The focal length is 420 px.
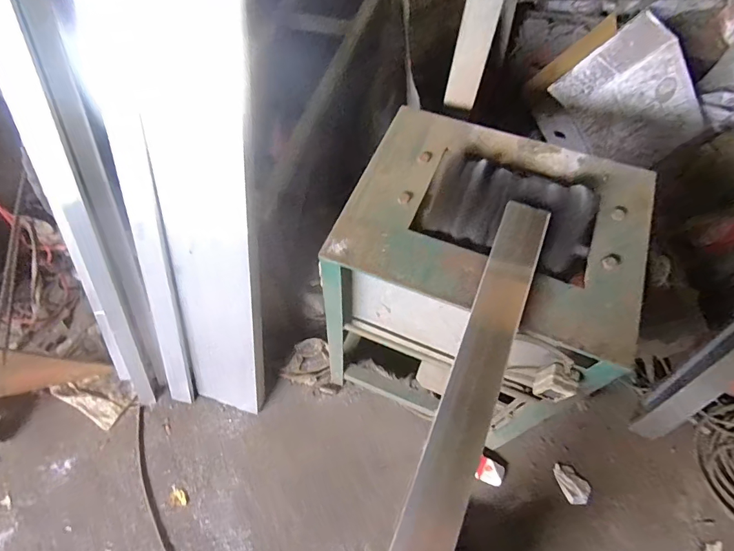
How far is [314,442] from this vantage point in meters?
1.366

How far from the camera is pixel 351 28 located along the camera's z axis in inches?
59.90

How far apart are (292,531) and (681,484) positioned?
1.232 m

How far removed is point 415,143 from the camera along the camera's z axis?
3.341ft

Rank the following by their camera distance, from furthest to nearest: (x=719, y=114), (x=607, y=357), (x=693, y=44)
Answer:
(x=693, y=44) > (x=719, y=114) > (x=607, y=357)

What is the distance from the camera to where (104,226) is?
41.58 inches

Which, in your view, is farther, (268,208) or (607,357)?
(268,208)

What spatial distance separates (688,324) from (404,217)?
1095 mm

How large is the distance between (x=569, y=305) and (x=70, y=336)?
167.1 centimetres

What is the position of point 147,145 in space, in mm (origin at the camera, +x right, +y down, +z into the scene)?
(-516, -304, 952)

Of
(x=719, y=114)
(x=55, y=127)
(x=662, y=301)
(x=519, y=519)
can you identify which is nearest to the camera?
(x=55, y=127)

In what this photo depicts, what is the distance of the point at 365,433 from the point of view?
1356 millimetres

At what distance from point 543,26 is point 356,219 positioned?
1701 millimetres

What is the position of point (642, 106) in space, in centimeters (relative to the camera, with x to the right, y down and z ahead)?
(95.7, -58.5, 157.4)

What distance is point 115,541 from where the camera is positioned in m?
1.162

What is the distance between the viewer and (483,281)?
0.771 m

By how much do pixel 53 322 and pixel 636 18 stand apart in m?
2.409

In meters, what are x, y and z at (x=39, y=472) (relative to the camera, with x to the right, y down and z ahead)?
(-1.061, 0.637, 1.237)

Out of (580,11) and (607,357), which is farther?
(580,11)

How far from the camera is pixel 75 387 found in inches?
54.33

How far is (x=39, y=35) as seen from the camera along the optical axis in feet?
2.750

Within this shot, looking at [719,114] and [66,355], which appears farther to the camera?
[719,114]

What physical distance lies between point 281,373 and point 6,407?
3.042 ft
